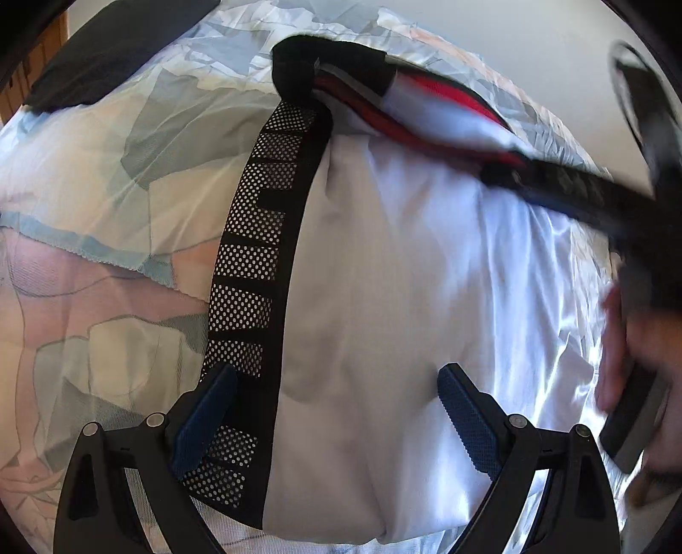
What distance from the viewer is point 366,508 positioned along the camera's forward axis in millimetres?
94

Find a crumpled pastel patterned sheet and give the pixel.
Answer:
(85,170)

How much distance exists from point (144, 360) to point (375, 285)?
0.12 meters

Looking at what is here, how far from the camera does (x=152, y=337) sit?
0.10 metres

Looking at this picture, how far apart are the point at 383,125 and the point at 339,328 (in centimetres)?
12.2

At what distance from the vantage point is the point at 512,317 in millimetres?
134

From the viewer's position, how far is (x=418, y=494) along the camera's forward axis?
0.10 meters

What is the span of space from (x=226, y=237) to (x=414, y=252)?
0.10m

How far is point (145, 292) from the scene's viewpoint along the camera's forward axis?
0.354 ft

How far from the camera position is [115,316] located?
99mm

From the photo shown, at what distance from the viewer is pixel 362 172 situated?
0.449 ft

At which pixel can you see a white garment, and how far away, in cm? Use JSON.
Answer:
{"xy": [405, 276], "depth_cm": 12.6}

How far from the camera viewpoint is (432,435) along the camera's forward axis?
0.356 feet

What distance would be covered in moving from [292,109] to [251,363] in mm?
162

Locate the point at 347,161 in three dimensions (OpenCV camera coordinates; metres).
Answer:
(0.005, -0.077, 0.139)

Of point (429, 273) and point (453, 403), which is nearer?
point (453, 403)

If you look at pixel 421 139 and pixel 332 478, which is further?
pixel 421 139

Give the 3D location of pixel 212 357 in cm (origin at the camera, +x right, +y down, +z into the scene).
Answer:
(-5.8, 2.9, 10.6)
